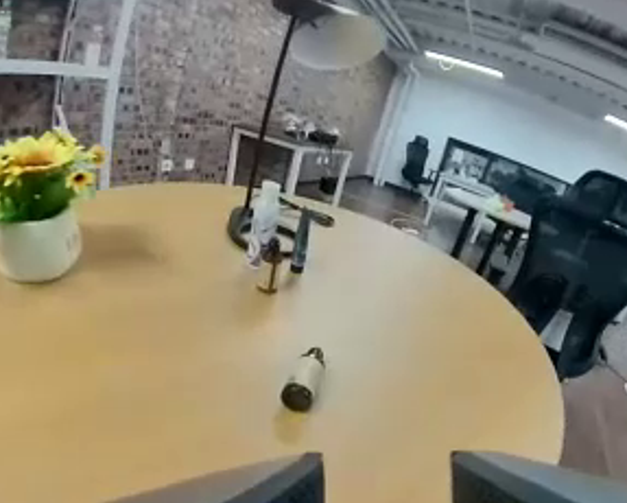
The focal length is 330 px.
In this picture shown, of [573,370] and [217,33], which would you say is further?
[217,33]

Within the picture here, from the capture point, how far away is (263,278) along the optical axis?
528 millimetres

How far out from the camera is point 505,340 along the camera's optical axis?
50.1cm

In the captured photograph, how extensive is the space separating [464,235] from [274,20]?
2.70 m

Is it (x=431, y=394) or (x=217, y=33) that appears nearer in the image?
(x=431, y=394)

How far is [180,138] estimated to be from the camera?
267.0 centimetres

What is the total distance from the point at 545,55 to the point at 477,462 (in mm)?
4924

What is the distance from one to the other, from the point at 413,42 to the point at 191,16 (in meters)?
3.57

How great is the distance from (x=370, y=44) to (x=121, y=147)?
2310 mm

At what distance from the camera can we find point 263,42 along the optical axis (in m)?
2.97

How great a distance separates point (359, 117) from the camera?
5360mm

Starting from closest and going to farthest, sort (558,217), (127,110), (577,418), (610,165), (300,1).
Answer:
(300,1)
(558,217)
(577,418)
(127,110)
(610,165)

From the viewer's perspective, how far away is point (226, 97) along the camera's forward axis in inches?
114.51

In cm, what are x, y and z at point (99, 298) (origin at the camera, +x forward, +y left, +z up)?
(39.5, 27.3, -5.4)

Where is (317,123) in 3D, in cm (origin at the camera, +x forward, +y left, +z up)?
(437.8, -2.5, 172.1)

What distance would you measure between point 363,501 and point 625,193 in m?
1.17

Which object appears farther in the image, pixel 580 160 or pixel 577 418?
pixel 580 160

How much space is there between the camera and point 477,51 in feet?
14.39

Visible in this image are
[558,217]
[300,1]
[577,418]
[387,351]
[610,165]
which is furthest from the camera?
[610,165]

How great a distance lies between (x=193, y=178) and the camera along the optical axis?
2954 mm

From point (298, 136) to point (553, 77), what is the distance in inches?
166.31

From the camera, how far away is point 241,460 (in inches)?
9.54

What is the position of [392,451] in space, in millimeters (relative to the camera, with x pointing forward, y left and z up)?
(269, -68, -188)
